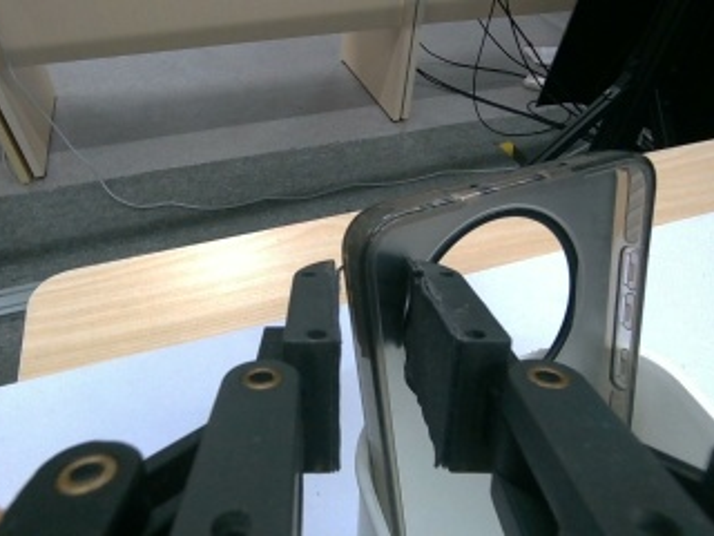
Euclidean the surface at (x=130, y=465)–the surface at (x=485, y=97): 200.1 centimeters
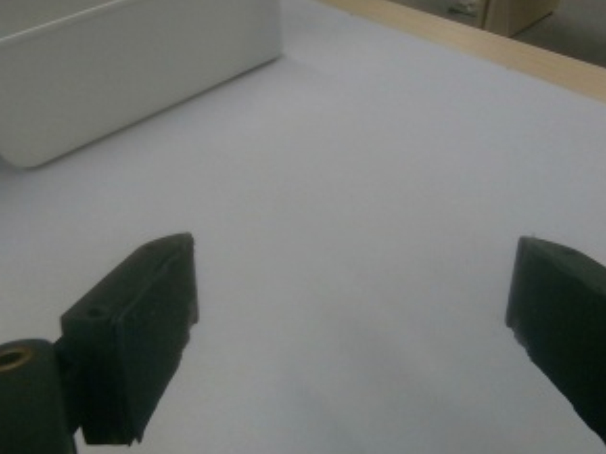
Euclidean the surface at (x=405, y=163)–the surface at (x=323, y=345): 14.7 centimeters
